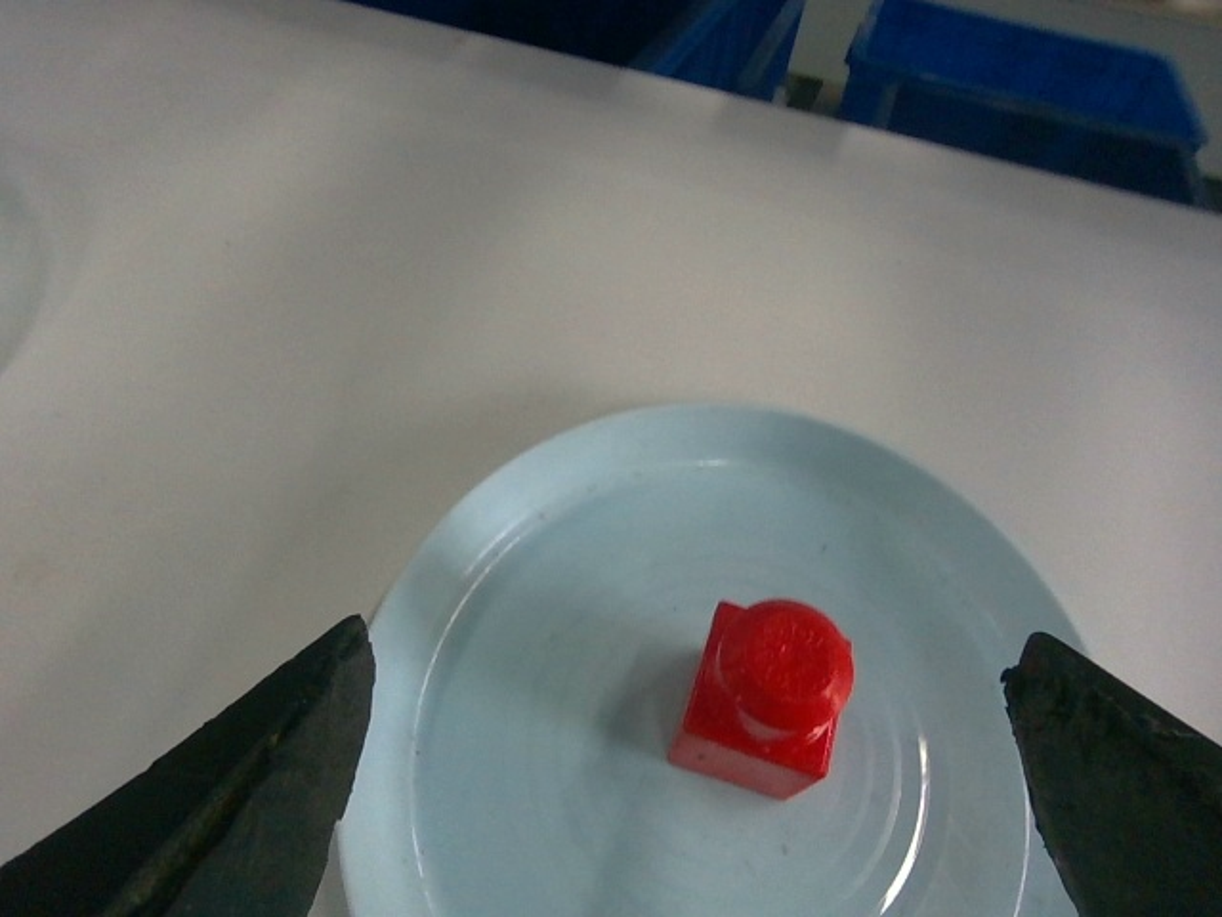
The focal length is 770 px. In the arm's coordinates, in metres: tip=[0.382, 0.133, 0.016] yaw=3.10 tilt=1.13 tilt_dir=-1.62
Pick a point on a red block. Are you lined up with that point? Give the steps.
Red block: pixel (768, 692)
Spot straight below the gripper: (651, 808)
Offset right in the image ≈ 0.020 m
Offset up in the image ≈ 0.012 m
Image right, in the arm's axes = (cos(yaw), sin(yaw)) = (cos(3.10), sin(3.10)) = (-0.999, 0.042)
Image up, in the arm's axes = (-sin(yaw), cos(yaw)) = (-0.042, -0.999)
Move = offset right × image right + offset up × image up = 0.020 × (-0.999, 0.042) + 0.012 × (-0.042, -0.999) = (-0.020, -0.011) m
Goal = tip + move = (0.382, 0.133) + (-0.020, -0.011) = (0.362, 0.122) m
Length of the move = √((-0.020)² + (-0.011)²) = 0.023 m
Lined up (within 0.02 m)? 0.023 ≥ 0.02, so no
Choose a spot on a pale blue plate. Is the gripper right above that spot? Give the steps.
Pale blue plate: pixel (554, 631)
Spot straight below the gripper: (651, 808)
Offset right in the image ≈ -0.027 m
Offset up in the image ≈ 0.044 m
Image right, in the arm's axes = (cos(yaw), sin(yaw)) = (cos(3.10), sin(3.10)) = (-0.999, 0.042)
Image up, in the arm's axes = (-sin(yaw), cos(yaw)) = (-0.042, -0.999)
Move = offset right × image right + offset up × image up = -0.027 × (-0.999, 0.042) + 0.044 × (-0.042, -0.999) = (0.025, -0.045) m
Goal = tip + move = (0.382, 0.133) + (0.025, -0.045) = (0.407, 0.088) m
Length of the move = √(0.025² + (-0.045)²) = 0.051 m
Lined up (within 0.02 m)? 0.051 ≥ 0.02, so no
